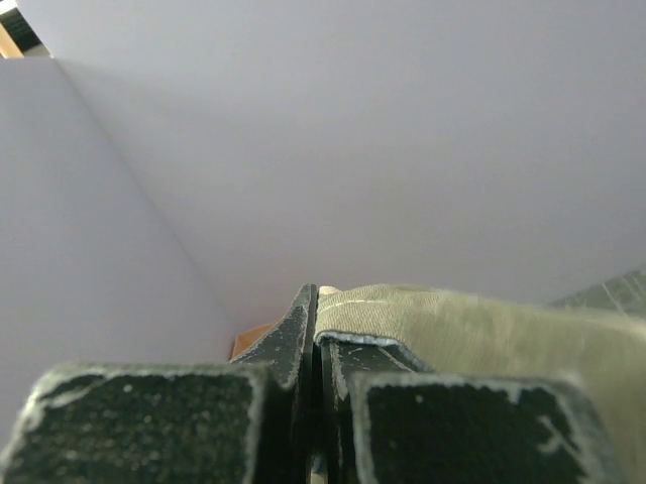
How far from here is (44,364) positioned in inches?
16.29

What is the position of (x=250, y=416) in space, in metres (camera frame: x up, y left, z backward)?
(-0.016, 0.007, -0.037)

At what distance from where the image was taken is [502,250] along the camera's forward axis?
2.798ft

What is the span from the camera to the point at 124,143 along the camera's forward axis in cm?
69.8

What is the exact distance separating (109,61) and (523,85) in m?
0.715

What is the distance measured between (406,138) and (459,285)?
0.361 metres

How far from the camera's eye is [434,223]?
811 mm

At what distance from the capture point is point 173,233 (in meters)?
0.778

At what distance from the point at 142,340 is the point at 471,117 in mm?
672

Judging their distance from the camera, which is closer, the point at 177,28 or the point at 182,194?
the point at 177,28

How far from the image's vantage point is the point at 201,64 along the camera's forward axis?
2.145ft

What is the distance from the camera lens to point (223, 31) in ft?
2.086

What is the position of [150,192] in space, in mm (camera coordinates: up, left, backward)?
(99, 321, -740)

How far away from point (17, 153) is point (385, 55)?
0.562 m

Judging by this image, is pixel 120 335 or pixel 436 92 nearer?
pixel 120 335

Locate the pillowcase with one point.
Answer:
[454, 323]

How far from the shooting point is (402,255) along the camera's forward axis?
0.839 meters

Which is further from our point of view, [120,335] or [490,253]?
[490,253]
